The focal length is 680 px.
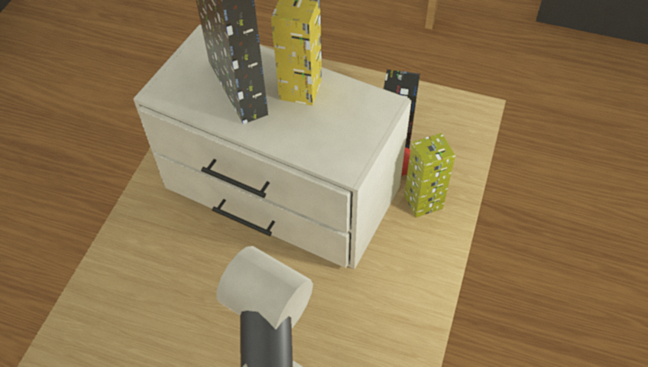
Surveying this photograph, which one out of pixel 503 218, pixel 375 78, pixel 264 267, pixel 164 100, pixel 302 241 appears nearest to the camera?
pixel 264 267

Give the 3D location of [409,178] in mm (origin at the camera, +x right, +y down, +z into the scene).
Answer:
(187, -11, 1485)

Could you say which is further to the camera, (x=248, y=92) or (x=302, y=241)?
(x=302, y=241)

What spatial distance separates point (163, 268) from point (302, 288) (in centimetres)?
65.4

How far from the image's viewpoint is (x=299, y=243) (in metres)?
1.461

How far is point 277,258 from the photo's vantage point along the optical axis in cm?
147.6

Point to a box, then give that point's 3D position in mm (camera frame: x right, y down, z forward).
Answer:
(429, 174), at (215, -18, 1402)

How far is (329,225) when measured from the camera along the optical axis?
133.9 centimetres

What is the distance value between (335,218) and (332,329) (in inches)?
9.44

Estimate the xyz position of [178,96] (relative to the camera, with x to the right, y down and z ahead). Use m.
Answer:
(-0.288, -0.171, 1.353)

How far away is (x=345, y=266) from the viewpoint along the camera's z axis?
1.442m

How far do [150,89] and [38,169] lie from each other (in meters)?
1.543

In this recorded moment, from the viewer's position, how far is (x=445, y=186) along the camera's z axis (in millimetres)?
1466

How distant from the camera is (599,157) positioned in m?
2.684

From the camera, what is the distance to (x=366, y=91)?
135.4 centimetres

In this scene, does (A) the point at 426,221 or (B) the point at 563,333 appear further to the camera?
(B) the point at 563,333

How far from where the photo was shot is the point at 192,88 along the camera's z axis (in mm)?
1365

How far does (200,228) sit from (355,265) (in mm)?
356
